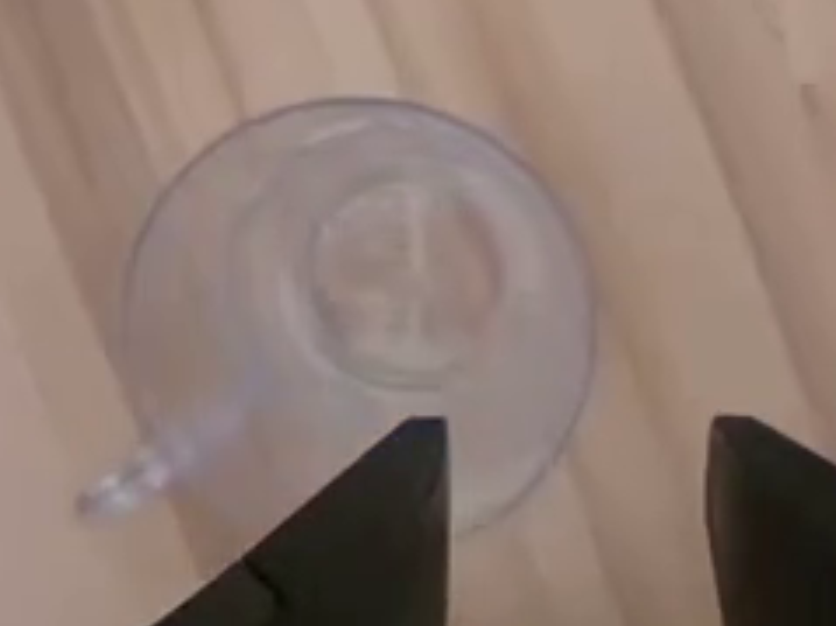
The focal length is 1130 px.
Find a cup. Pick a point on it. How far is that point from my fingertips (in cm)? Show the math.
Where the fingertips would meet: pixel (598, 458), depth ≈ 10.9 cm
Cup: pixel (369, 313), depth ≈ 25.6 cm
Forward = object depth - fingertip depth = 25.6 - 10.9 = 14.7 cm
Right of the fingertips ≈ -3.8 cm
Down from the fingertips ≈ -0.8 cm
Straight-line distance = sqrt(forward^2 + right^2 + down^2) = sqrt(14.7^2 + (-3.8)^2 + (-0.8)^2) = 15.2 cm
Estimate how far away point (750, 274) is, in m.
0.252
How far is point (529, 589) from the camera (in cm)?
26.1
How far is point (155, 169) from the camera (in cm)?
25.5
